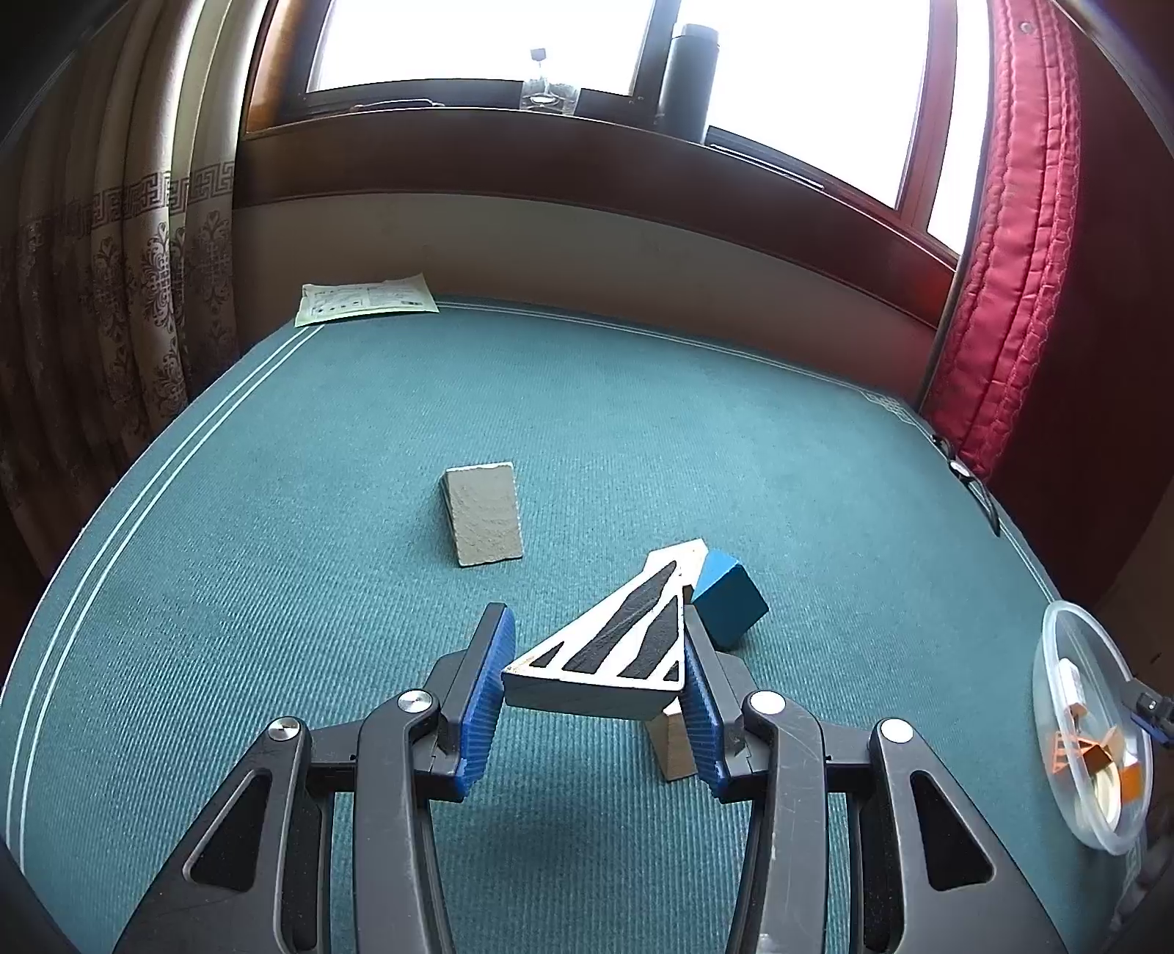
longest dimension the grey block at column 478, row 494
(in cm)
4 centimetres
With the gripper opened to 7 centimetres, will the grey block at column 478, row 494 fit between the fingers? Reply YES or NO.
YES
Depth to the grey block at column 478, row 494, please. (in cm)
20 centimetres
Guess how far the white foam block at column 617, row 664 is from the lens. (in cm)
9 centimetres
